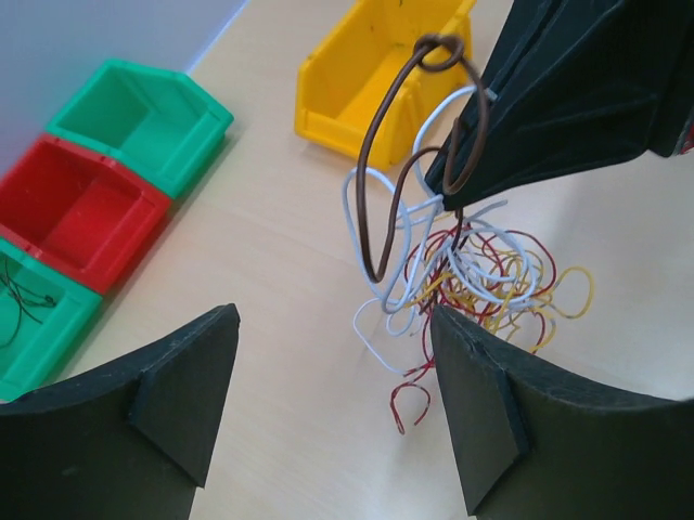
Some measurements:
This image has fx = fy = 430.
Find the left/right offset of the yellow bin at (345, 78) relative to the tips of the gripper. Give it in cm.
right: 0.2
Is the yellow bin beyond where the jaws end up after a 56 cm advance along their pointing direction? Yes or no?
No
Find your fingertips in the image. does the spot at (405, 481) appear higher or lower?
Lower
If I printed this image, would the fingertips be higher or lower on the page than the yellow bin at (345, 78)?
Lower
